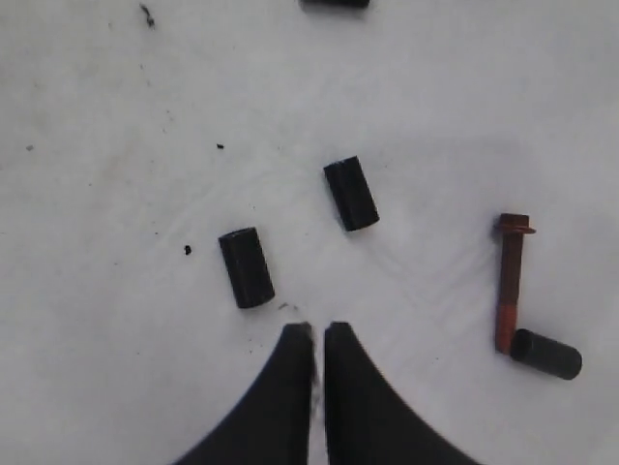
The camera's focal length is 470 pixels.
In this image, the depth of the bolt at 510,281 is roughly 25.7 cm.
The z-distance from the camera to the surface at 574,307 is 27.7 cm.
The depth of the surface at 579,418 is 28.1 cm.
The distance of the bolt at 510,281 from the surface at 25,355 is about 23.7 cm.
Between the surface at 565,110 and the surface at 25,355, the greater distance from the camera belongs to the surface at 565,110.
The photo places the surface at 604,70 at a depth of 27.7 cm.
Looking through the camera, the surface at 190,40 is about 21.8 cm away.
